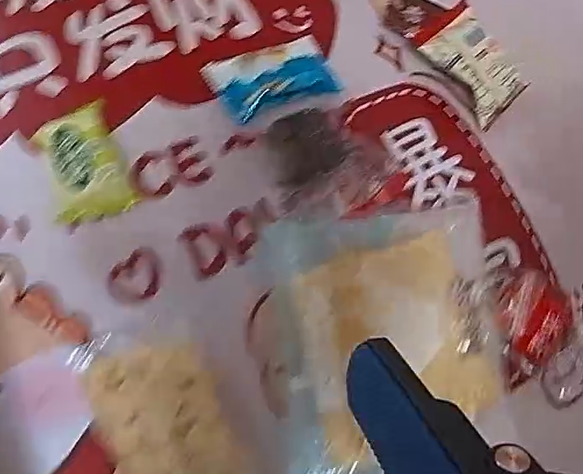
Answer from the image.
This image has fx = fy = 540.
Q1. What distance is point [541, 167] from the camera at?
A1. About 350 mm

Q2. Which would the camera see as farther away: point [367, 70] or point [206, 228]?
A2. Point [367, 70]

Q3. What's the distance from my viewpoint to point [60, 75]?
A3. About 328 mm

Q4. Point [260, 71] is how far from the camera?
A4. About 322 mm

Q5. Who's closer to the camera, point [153, 171] or point [247, 450]?
A5. Point [247, 450]

Q6. Now find how far point [206, 228] is from point [247, 450].
A6. About 125 mm

